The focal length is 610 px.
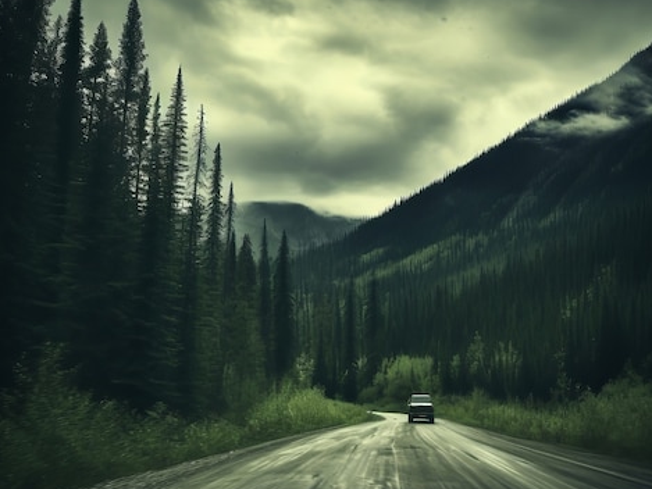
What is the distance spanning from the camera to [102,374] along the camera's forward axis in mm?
30959

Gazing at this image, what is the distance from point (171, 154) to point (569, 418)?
31.2 metres

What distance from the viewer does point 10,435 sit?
12794 millimetres

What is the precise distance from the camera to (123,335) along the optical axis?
31.6 m

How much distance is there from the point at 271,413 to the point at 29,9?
106 feet

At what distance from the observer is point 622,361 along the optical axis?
217 ft

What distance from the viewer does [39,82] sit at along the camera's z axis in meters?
43.1

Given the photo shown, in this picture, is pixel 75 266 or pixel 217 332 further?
pixel 217 332

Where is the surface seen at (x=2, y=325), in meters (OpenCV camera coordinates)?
(-13.22, 3.32, 25.09)

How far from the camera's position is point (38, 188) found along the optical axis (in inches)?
1256

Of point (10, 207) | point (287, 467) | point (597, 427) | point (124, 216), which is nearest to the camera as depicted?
point (287, 467)

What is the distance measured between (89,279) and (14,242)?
178 inches

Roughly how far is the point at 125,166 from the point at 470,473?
131 feet

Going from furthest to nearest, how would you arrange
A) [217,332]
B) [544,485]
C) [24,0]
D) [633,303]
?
1. [633,303]
2. [217,332]
3. [24,0]
4. [544,485]

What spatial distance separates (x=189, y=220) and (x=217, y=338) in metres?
12.0

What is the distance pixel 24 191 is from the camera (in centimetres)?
2961

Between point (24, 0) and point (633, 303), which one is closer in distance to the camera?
point (24, 0)

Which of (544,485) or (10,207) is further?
(10,207)

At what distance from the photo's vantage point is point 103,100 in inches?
1888

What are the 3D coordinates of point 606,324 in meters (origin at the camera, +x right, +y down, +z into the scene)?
(31.34, 8.92, 67.59)

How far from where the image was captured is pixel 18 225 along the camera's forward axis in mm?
28066

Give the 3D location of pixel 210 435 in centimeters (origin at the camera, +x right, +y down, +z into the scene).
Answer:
(-424, 702, 2250)

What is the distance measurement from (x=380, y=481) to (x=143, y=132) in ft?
123
